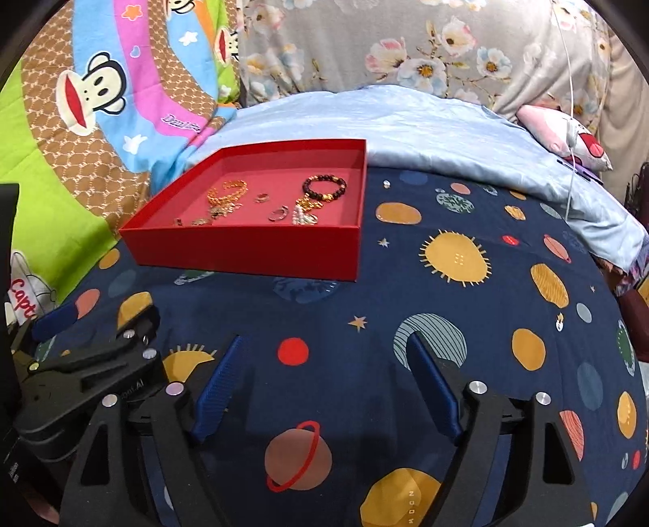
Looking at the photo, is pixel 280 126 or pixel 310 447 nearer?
pixel 310 447

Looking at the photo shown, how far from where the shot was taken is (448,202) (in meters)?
0.282

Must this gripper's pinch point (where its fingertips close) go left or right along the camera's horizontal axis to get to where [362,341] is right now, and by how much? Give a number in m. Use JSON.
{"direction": "right", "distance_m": 0.022}

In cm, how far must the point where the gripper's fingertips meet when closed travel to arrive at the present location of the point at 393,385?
4.8

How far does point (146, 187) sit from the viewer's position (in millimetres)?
322

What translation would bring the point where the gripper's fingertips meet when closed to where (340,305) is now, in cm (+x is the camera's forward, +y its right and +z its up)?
(4.5, 0.9, 1.4)

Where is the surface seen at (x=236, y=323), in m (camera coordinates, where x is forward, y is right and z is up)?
(0.169, -0.064, -0.036)

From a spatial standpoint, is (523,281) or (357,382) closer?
(357,382)

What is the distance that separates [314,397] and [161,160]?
45.1cm

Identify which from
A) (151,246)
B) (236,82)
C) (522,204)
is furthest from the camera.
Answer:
(236,82)

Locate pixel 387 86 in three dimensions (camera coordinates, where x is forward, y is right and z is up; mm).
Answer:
(844, 268, 808)

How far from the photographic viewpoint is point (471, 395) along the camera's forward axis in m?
0.066

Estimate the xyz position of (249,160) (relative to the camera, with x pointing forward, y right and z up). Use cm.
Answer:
(36.8, -12.5, 18.4)

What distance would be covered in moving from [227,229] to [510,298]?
230 mm

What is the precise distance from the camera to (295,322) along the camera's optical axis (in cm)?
16.7

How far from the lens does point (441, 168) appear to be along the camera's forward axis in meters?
0.331

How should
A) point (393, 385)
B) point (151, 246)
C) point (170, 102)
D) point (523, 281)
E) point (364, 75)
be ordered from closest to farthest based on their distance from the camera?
1. point (393, 385)
2. point (523, 281)
3. point (151, 246)
4. point (170, 102)
5. point (364, 75)

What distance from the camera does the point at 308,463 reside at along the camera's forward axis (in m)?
0.102

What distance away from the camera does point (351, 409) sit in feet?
0.406

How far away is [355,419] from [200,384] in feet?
0.278

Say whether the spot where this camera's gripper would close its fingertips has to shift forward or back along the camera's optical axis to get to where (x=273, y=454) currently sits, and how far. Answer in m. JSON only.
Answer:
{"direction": "back", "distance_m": 0.024}

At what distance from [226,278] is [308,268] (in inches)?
2.81

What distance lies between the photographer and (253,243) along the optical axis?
0.175 metres

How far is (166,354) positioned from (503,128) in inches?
45.68

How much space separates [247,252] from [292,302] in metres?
0.051

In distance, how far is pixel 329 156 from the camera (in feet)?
1.146
